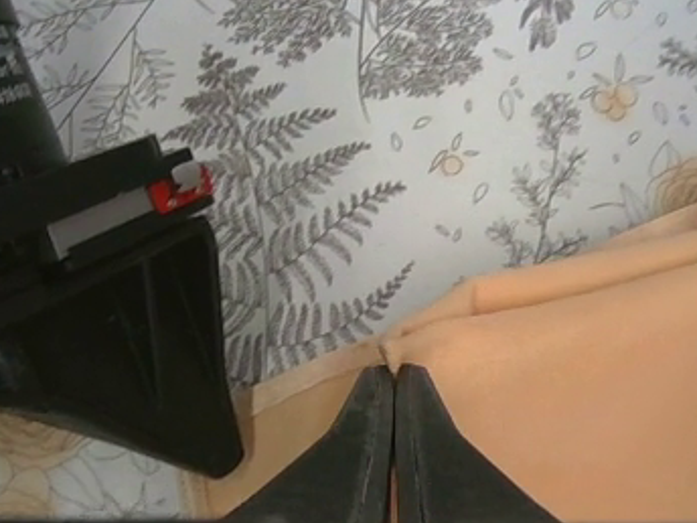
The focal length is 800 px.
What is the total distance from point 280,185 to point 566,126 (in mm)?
105

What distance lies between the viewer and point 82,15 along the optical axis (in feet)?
0.985

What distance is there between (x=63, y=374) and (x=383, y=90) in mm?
155

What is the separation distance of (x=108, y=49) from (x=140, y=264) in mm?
128

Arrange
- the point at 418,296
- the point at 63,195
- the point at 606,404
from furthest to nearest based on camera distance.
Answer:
the point at 418,296 > the point at 606,404 > the point at 63,195

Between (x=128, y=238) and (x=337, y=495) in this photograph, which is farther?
(x=128, y=238)

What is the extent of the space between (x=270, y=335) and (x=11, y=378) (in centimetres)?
10.1

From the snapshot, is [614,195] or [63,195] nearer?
[63,195]

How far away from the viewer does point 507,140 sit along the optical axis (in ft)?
0.935

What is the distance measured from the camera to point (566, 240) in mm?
274

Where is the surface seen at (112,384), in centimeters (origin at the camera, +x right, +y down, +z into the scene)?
(-6.0, 3.1, 20.5)

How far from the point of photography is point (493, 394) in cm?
24.0

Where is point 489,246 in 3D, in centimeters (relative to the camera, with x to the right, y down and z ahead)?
(4.9, -0.5, 27.4)

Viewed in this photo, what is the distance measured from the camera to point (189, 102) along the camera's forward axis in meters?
0.290

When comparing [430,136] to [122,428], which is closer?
[122,428]

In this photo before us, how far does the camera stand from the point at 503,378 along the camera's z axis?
0.788 feet

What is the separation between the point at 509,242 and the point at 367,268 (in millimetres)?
50

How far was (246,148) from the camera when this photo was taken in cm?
28.4

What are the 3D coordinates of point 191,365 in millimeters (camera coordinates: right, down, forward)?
(-44, 30, 228)

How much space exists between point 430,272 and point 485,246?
21 millimetres

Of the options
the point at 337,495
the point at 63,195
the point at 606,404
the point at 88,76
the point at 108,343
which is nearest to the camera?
the point at 337,495

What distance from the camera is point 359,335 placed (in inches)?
10.44

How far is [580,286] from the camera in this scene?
0.246 metres
